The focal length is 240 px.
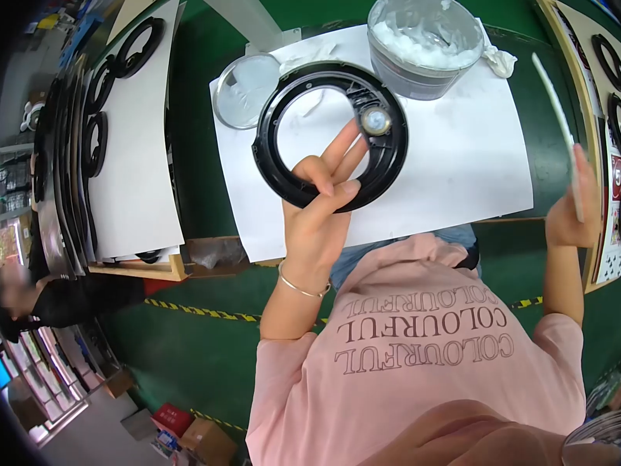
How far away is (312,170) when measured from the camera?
19.2cm

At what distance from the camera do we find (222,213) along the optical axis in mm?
392

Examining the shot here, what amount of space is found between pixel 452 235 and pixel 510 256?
90.5 centimetres

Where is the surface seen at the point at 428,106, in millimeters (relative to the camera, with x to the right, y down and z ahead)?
(157, -173, 262)

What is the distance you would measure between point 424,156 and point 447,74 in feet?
0.412

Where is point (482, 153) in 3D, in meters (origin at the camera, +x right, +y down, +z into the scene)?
(0.237, -0.112, 0.255)

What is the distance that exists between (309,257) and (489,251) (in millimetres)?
1051

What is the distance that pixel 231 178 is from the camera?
0.366 metres

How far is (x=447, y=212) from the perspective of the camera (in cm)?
29.1

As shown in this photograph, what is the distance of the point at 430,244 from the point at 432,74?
276mm

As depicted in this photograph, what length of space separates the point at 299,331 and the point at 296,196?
20.6 cm

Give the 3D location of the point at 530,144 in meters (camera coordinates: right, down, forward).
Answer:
(0.328, -0.137, 0.226)

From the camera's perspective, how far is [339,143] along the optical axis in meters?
0.207

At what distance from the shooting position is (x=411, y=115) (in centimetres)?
27.4

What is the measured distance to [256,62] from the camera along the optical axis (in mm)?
305

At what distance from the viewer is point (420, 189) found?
295 millimetres

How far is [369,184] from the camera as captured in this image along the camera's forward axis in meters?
0.199
